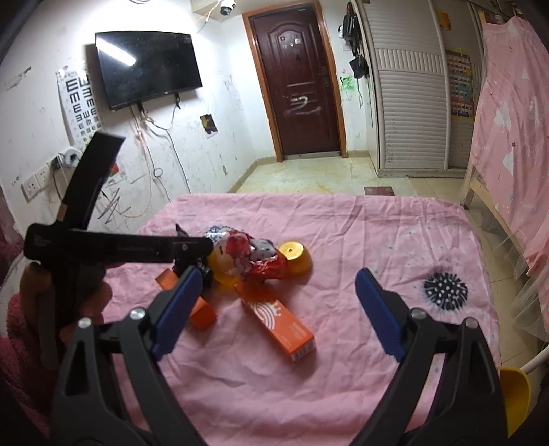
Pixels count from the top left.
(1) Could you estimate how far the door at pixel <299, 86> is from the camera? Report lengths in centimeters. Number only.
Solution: 217.7
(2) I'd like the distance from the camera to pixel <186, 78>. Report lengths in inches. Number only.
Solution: 50.6
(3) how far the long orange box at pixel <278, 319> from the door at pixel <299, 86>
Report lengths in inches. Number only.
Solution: 102.8
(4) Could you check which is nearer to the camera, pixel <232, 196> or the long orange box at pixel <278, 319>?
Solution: long orange box at pixel <278, 319>
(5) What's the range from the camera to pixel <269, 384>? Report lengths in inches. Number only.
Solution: 5.0
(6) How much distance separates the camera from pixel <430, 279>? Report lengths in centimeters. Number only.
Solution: 16.8
